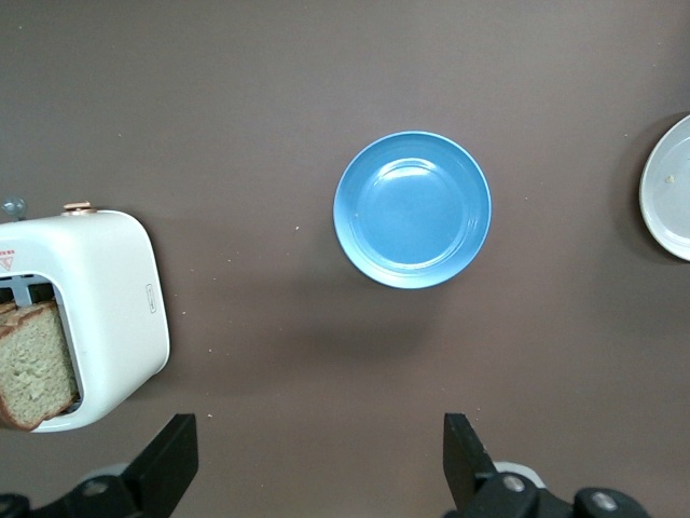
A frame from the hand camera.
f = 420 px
Which side of centre would the toaster appear on in a copy of this photo wrongly mirrored left-to-right twice, left or right?
Answer:
left
Compared with the spot now at the image centre, does the toaster slip out of the picture earlier or later when the camera turns right?
Answer:
earlier
